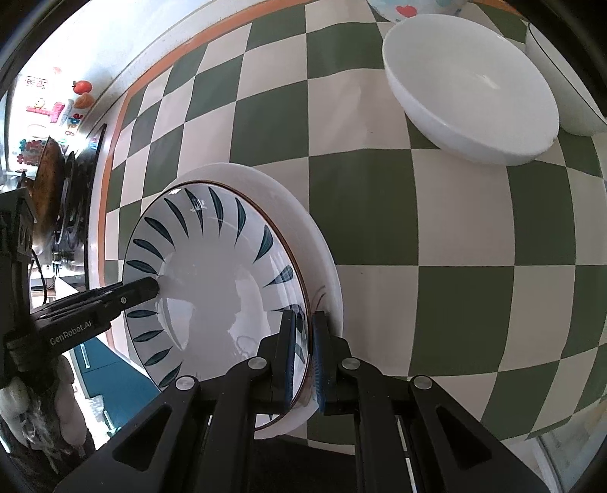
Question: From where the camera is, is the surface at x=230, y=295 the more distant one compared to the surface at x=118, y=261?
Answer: Nope.

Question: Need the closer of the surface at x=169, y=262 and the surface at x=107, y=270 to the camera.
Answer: The surface at x=169, y=262 is in front.

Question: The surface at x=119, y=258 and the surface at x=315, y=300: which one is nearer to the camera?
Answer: The surface at x=315, y=300, I think.

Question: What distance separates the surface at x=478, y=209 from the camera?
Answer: 122 mm, roughly.

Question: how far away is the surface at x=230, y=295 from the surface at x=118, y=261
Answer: Approximately 254 mm.

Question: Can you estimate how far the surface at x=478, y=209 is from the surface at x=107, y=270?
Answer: 477 mm or so.

